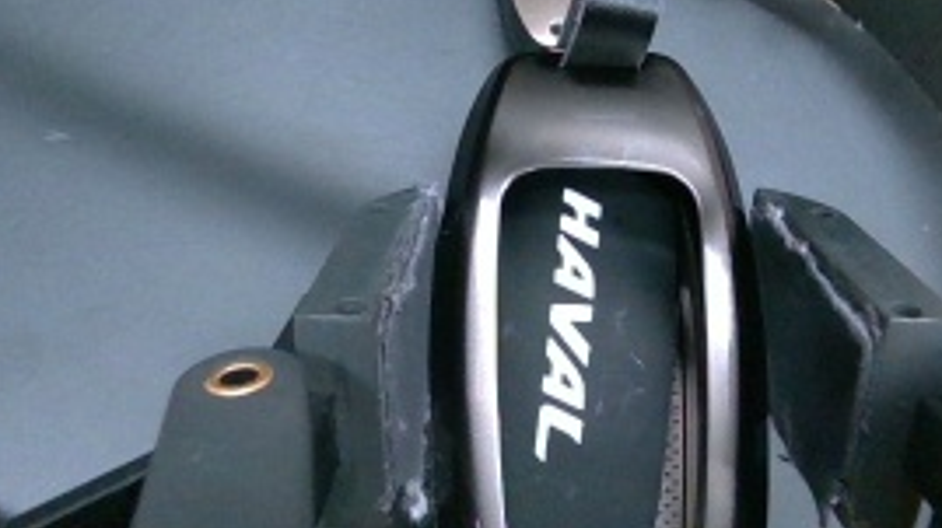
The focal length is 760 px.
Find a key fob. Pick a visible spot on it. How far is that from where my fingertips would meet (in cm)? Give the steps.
Where the fingertips would meet: pixel (591, 267), depth ≈ 11.2 cm
Key fob: pixel (597, 372), depth ≈ 8.6 cm
Ahead = object depth - fingertip depth = 8.6 - 11.2 = -2.6 cm
Right of the fingertips ≈ -0.1 cm
Down from the fingertips ≈ 1.0 cm
Distance = √(ahead² + right² + down²) = √((-2.6)² + (-0.1)² + 1.0²) = 2.8 cm
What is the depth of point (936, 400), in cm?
7.1
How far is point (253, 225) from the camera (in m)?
0.120
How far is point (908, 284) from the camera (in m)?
0.075
